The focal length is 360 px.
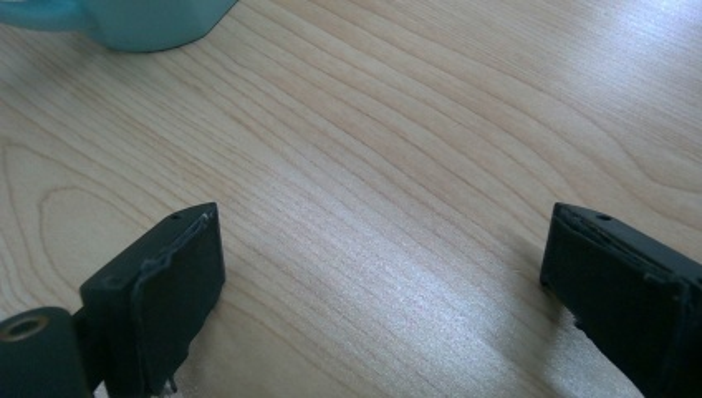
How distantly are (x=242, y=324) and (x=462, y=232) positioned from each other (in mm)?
67

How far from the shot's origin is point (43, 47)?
0.143 metres

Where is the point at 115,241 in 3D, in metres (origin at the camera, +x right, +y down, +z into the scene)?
(-0.069, 0.013, 0.105)

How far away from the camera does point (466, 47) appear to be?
14.2 cm

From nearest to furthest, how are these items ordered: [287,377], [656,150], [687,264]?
[687,264], [287,377], [656,150]

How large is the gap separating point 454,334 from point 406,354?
1.4 cm

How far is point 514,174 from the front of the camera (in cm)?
11.5

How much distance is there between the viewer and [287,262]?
10.3 cm

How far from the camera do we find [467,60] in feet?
0.454

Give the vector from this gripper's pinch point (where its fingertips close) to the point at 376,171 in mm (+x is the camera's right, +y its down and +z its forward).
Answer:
(0, -15, 4)

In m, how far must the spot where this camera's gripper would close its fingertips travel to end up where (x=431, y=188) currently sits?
0.019

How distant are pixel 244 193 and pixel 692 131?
15.2cm

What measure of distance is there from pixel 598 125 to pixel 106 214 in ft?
0.539

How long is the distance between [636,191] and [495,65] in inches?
2.54

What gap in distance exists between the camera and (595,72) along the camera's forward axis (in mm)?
136

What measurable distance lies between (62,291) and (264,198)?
2.38 inches

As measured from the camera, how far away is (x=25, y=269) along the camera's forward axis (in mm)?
102

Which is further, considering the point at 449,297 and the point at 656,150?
the point at 656,150

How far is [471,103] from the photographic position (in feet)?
0.422

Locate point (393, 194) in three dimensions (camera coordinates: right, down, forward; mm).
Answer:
(13, -1, 112)

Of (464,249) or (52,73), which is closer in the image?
(464,249)

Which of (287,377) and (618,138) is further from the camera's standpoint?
(618,138)

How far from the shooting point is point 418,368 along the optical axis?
0.295 ft

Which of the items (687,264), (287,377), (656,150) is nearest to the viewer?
(687,264)

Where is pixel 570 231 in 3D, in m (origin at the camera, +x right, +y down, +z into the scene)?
(0.047, 0.007, 0.076)

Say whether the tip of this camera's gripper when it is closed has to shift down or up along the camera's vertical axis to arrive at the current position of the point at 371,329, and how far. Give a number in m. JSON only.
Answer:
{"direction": "down", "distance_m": 0.028}

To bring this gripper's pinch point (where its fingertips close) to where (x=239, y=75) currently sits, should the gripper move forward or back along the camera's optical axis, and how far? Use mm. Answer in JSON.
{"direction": "forward", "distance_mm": 23}
